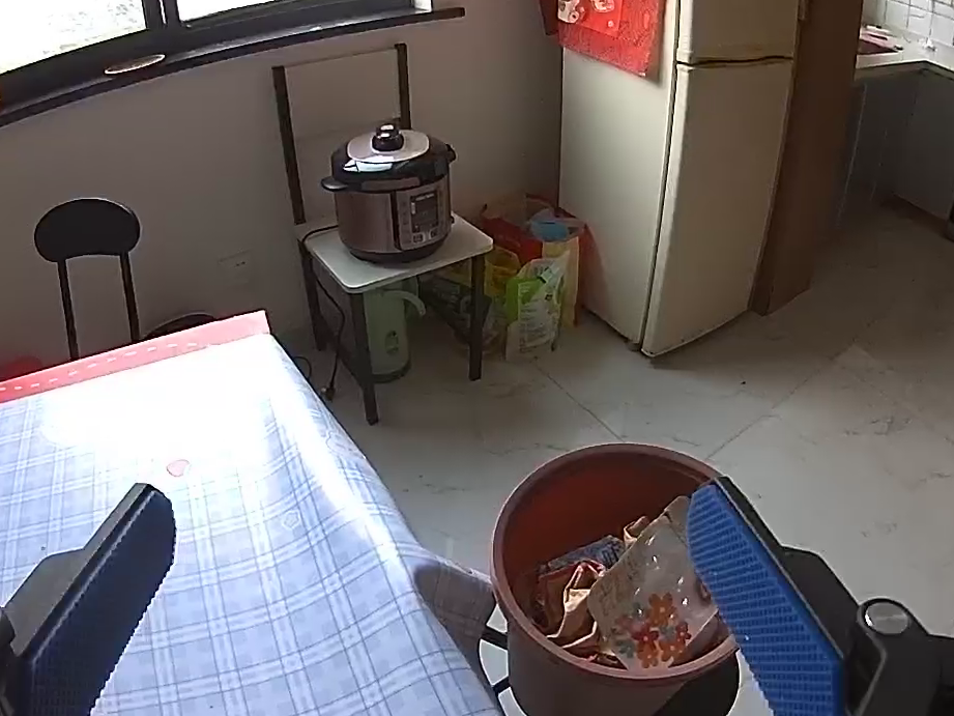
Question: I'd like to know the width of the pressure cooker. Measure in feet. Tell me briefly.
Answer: Somewhere near 0.9 feet.

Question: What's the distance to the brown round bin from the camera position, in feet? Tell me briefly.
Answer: About 2.0 feet from the camera.

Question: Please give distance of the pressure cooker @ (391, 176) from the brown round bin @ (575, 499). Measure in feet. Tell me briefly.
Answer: About 2.9 feet, straight-line.

